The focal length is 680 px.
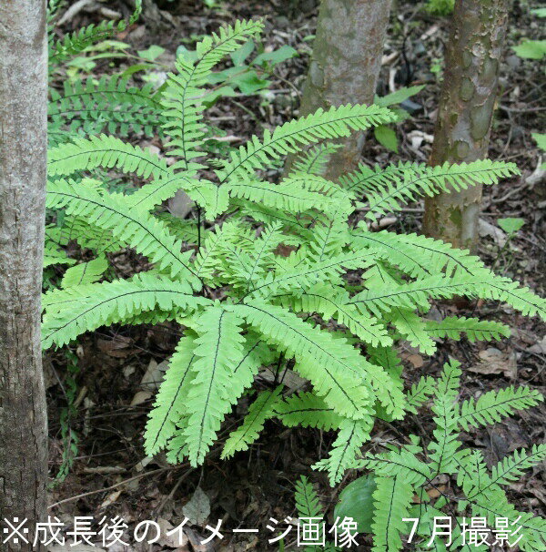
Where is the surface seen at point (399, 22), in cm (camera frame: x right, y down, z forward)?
(115, -230, 615)

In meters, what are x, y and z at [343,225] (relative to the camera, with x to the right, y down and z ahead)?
(0.30, -0.21, 2.83)

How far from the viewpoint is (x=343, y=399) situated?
2.36 meters

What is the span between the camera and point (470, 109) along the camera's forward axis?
3.58 metres

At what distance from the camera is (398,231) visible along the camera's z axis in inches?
173

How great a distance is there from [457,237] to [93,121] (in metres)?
2.18

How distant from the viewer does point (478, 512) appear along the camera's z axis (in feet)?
8.30

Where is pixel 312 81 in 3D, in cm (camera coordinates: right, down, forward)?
(21, -102, 355)

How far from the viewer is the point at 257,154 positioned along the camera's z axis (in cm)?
300

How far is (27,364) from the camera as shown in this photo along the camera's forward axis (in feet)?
7.13

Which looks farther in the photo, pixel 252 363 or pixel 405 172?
pixel 405 172

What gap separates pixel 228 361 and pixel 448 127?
206 centimetres

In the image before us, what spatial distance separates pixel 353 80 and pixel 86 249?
1852 millimetres

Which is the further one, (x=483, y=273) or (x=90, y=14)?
(x=90, y=14)

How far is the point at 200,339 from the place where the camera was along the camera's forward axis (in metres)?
2.35

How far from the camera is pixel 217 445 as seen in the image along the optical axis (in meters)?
3.12

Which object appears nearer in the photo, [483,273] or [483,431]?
[483,273]

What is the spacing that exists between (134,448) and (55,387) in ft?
1.90

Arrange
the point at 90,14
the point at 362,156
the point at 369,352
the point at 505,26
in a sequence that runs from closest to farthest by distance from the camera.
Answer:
the point at 369,352
the point at 505,26
the point at 362,156
the point at 90,14

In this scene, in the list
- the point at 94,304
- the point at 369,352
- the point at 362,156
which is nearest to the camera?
the point at 94,304

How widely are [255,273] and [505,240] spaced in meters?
2.35

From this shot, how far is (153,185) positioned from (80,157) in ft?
1.11

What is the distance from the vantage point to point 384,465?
2.58 metres
